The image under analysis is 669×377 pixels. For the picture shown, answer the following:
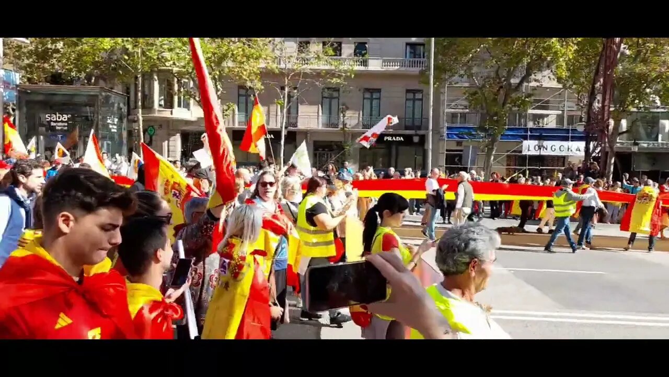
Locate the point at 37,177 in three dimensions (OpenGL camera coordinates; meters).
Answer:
(-2.52, 0.09, -5.38)

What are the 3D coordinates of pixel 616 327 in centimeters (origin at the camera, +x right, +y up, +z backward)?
(316, -155, -710)

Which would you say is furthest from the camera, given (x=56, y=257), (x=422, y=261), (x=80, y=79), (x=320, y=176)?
(x=80, y=79)

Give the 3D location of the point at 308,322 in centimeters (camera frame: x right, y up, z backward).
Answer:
(-29, -146, -692)

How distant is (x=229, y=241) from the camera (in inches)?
164

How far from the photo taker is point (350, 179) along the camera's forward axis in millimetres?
10492

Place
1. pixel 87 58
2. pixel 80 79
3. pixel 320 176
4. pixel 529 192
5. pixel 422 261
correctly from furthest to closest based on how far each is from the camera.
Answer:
1. pixel 80 79
2. pixel 87 58
3. pixel 529 192
4. pixel 320 176
5. pixel 422 261

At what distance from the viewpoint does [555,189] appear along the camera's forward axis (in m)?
13.6

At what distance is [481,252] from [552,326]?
498 centimetres

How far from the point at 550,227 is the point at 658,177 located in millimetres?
19739

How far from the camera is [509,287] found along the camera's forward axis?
367 inches

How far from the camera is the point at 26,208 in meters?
5.08

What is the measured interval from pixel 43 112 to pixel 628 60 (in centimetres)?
2057

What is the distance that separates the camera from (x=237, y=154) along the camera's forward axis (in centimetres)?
2850

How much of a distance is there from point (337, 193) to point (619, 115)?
21.0m

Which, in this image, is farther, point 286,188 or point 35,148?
point 35,148

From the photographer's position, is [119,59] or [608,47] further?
[119,59]

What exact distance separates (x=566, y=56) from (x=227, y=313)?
22374 millimetres

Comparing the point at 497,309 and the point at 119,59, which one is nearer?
the point at 497,309

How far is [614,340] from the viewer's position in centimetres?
267

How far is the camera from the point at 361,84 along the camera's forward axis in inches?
1282

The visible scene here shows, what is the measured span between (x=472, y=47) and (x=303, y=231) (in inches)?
773

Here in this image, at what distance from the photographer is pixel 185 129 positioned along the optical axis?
27266 millimetres
